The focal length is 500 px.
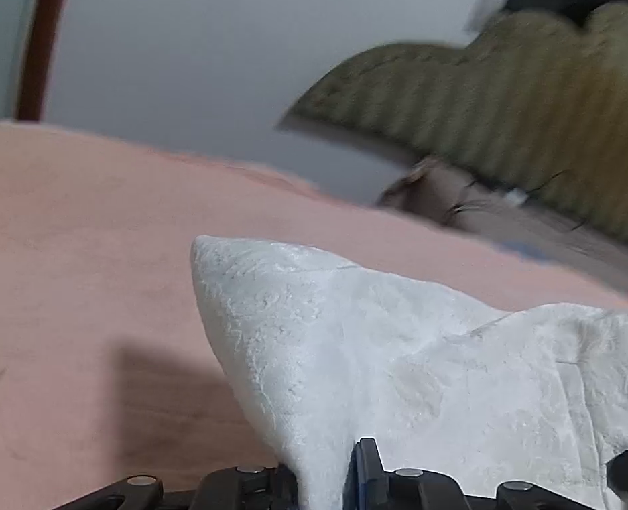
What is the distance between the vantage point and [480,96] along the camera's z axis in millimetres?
1228

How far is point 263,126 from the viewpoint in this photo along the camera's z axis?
4.157ft

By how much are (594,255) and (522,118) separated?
414 mm

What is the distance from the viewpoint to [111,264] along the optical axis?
0.316 meters

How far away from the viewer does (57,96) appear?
1.168m

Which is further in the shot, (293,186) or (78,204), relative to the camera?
(293,186)

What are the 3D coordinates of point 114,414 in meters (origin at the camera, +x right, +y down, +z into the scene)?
(-0.095, 0.072, 0.213)

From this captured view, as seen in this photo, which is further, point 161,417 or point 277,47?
point 277,47

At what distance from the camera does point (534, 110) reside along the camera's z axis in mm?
1242

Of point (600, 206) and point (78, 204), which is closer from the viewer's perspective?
point (78, 204)

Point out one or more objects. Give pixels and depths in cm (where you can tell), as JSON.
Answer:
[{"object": "white textured pants", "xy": [408, 366]}, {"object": "scalloped olive headboard", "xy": [575, 150], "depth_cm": 128.9}, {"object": "bed", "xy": [5, 284], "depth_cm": 26.0}]

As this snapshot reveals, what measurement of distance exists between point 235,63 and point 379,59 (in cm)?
35.5

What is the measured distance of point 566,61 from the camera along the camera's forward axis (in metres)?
1.184

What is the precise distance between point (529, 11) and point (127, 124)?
109.9cm

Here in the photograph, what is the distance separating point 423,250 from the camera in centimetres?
54.2

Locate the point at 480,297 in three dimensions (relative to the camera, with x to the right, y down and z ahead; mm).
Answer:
(167, 40, 486)

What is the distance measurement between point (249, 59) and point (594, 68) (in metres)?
0.935

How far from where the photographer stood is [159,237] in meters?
0.368
